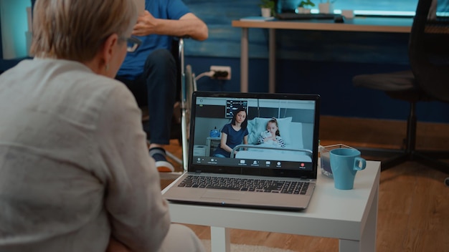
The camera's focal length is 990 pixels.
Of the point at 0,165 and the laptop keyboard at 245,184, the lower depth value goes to the point at 0,165.
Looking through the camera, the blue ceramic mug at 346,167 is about two hundred fifty-one centimetres away.
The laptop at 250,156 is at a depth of two hundred sixty-three centimetres.
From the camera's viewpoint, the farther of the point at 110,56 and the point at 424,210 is the point at 424,210.
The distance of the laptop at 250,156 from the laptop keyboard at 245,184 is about eleven centimetres.
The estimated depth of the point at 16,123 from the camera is one hundred ninety-nine centimetres.
